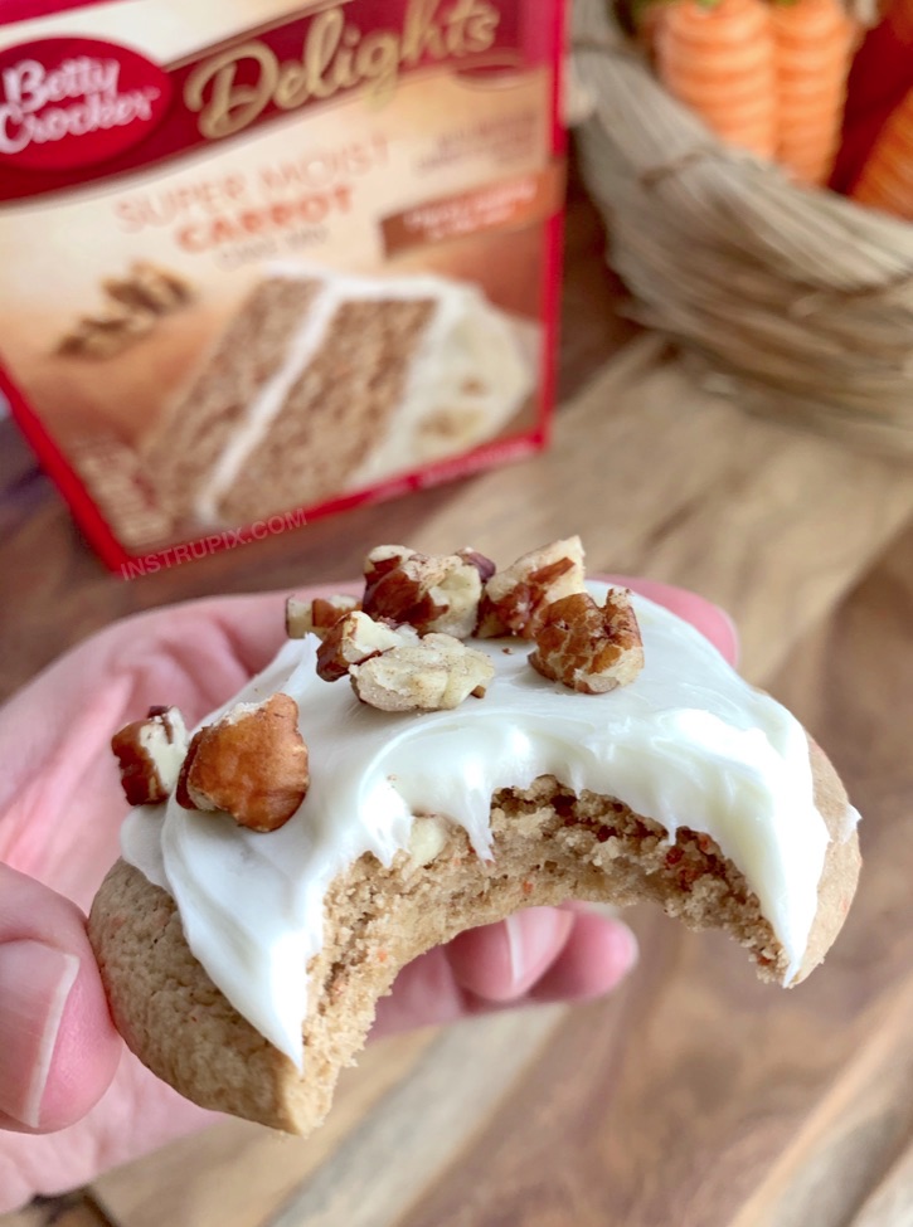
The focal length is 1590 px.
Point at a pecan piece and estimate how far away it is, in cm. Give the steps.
Location: (248, 765)
Edges: (185, 808), (297, 722)
Span in the image = sqrt((297 - 185)^2 + (808 - 722)^2) = 141 px
Real span: about 1.4 cm
Depth = focal length * real span / span in the image = 1590 * 1.4 / 141 = 15.8 cm
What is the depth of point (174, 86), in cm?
19.7
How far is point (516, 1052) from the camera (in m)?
0.225
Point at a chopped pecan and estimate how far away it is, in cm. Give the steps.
Location: (422, 675)
Edges: (353, 685), (493, 666)
Span in the image = sqrt((493 - 353)^2 + (685 - 666)^2) = 141 px
Real span: about 1.4 cm
Depth = focal length * real span / span in the image = 1590 * 1.4 / 141 = 15.8 cm
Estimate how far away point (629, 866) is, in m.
0.165
